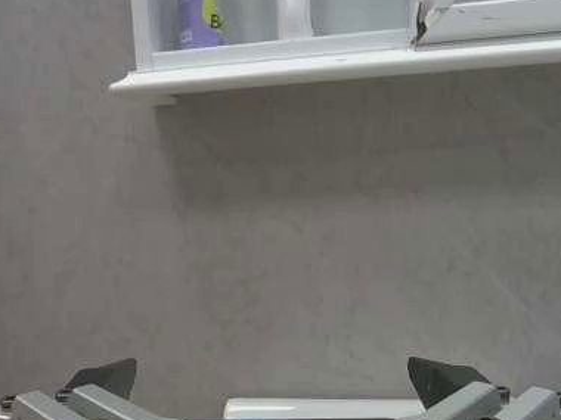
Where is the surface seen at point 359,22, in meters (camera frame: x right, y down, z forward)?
(0.087, -0.209, 0.661)

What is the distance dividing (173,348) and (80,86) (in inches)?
13.65

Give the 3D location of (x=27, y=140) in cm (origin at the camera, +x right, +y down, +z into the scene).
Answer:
(-32.2, -8.8, 71.8)

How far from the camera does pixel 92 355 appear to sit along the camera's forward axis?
73.1cm

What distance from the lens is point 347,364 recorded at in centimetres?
68.7

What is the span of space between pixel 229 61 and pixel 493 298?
38.9cm

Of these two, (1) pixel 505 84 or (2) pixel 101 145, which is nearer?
(1) pixel 505 84

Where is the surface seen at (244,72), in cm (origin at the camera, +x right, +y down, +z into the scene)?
(-3.5, -12.9, 55.1)

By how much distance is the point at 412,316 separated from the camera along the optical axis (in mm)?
672

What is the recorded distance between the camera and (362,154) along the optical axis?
662 millimetres

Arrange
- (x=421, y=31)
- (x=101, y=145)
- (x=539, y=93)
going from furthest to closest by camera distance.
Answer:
(x=101, y=145) > (x=539, y=93) > (x=421, y=31)

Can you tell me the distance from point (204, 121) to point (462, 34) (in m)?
0.296

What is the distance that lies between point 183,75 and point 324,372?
380 millimetres

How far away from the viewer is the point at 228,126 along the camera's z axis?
2.227ft

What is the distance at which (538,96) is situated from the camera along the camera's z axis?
634 millimetres

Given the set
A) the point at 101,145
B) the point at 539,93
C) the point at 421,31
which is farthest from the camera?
the point at 101,145

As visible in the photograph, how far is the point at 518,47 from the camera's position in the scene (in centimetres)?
53.2

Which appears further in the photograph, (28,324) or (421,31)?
(28,324)

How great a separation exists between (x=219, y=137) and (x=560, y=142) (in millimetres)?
372

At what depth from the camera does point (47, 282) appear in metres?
0.730

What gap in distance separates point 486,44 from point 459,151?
137 mm

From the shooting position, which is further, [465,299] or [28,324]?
[28,324]

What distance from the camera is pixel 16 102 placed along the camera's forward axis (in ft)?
2.352
